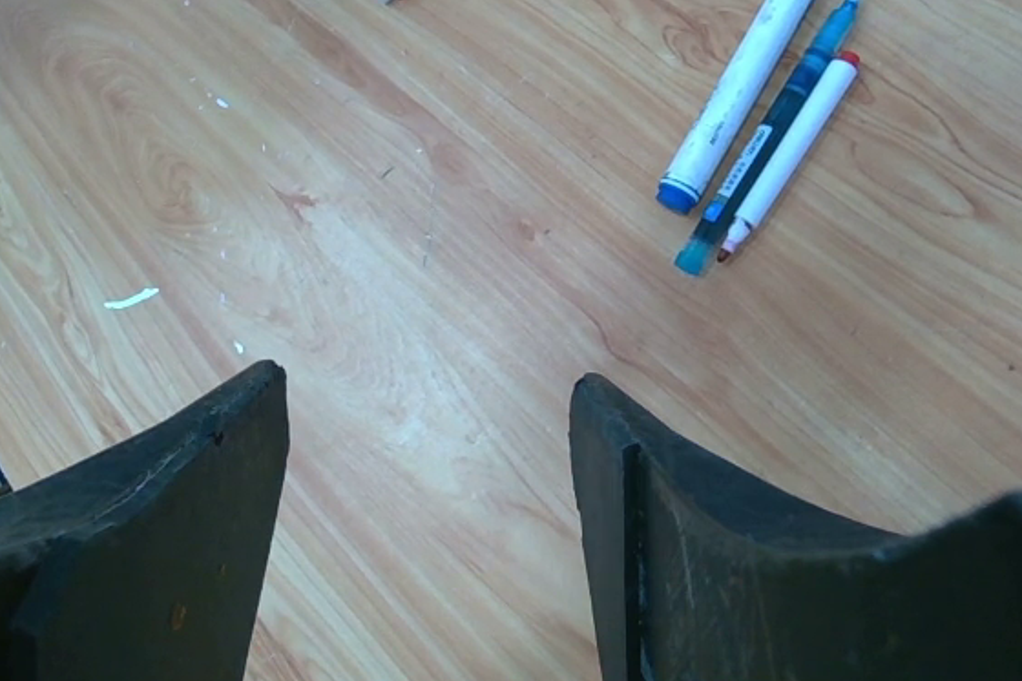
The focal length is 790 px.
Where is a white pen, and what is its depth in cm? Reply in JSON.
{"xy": [838, 75], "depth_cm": 27.5}
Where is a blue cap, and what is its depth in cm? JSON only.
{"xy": [677, 199], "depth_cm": 28.5}
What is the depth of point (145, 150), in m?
0.40
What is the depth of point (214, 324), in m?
0.36
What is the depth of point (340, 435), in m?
0.33
